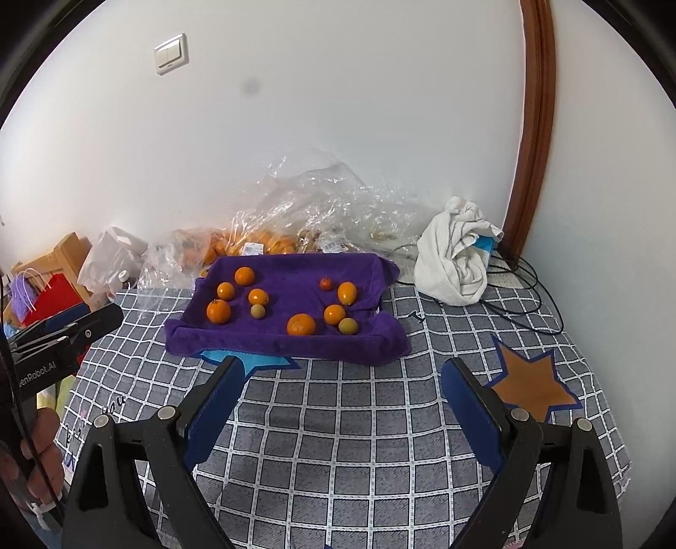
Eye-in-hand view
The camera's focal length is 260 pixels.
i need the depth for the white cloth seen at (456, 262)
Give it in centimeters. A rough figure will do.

43 cm

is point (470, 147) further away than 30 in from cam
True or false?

false

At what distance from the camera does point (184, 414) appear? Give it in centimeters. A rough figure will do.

7 cm

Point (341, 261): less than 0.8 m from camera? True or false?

true

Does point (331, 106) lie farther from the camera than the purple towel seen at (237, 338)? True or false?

true

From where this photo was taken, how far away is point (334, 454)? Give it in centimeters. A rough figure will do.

25 cm

